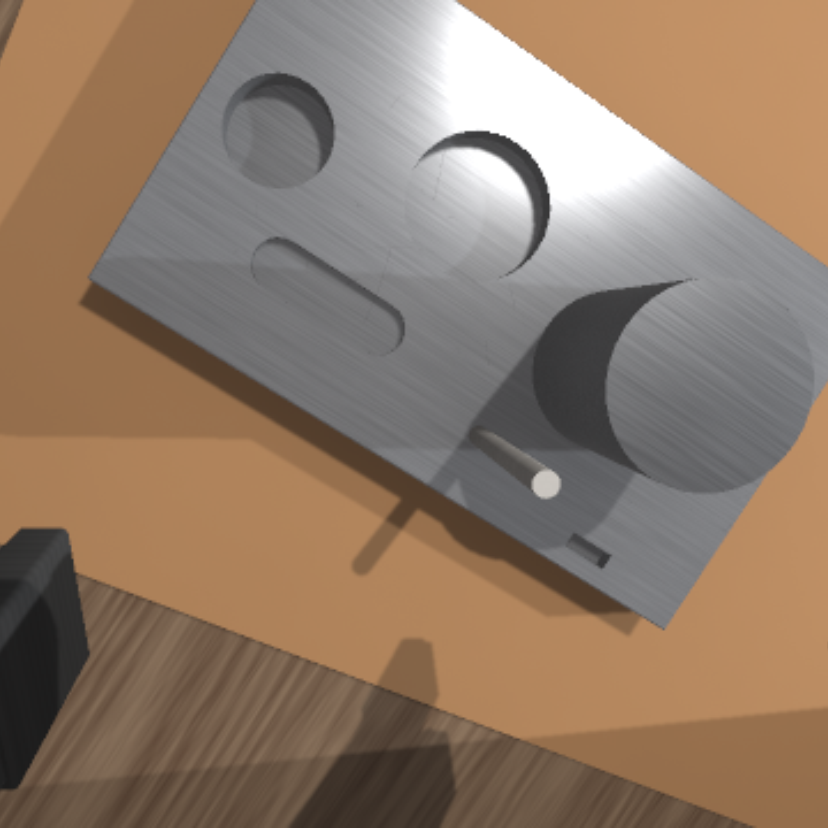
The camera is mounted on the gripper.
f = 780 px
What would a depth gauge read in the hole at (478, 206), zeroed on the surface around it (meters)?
0.007
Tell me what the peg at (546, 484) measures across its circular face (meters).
0.005
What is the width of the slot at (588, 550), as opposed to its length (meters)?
0.004
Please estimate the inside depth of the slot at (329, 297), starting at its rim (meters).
0.003
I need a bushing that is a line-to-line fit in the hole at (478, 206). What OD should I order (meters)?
0.037
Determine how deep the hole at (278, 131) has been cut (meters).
0.010
